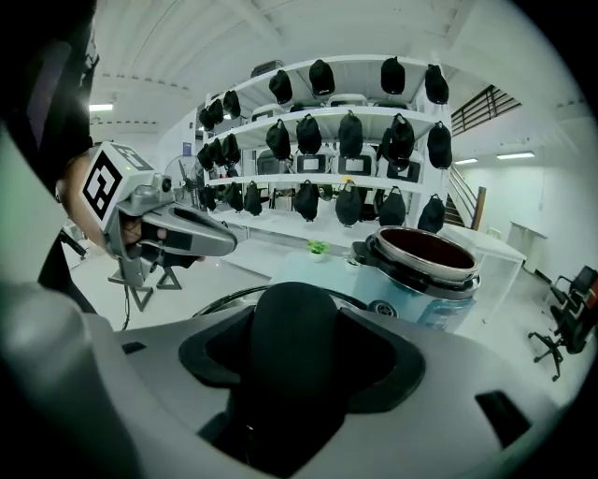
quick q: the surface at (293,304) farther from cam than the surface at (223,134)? No.
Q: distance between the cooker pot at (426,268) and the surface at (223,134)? 153.8 centimeters.
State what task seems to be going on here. Someone appears to be using hand-held grippers to demonstrate handling a pot-like appliance on a table.
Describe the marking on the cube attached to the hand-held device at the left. A black-and-white square fiducial marker
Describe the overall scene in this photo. A wide fisheye view shows a bright indoor room with white multi-level shelves holding many black bags and some cases. A hand at the left holds a grey gripper device, and a light blue appliance with a round open pot stands to the right of centre. Black office chairs and a staircase are visible on the right side.
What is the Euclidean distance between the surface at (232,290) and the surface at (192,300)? 39.9 centimeters.
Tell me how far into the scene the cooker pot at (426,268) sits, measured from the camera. 15.6 centimeters.
